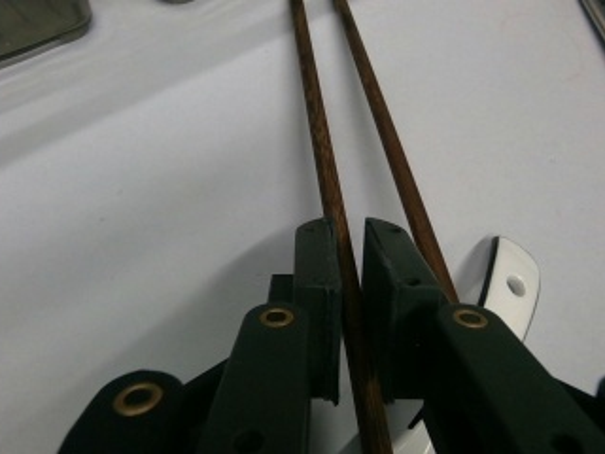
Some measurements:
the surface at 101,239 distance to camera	4.5 in.
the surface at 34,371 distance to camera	3.9 in.
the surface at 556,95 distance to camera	6.5 in.
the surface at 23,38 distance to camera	5.0 in.
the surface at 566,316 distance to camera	5.0 in.
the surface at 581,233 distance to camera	5.5 in.
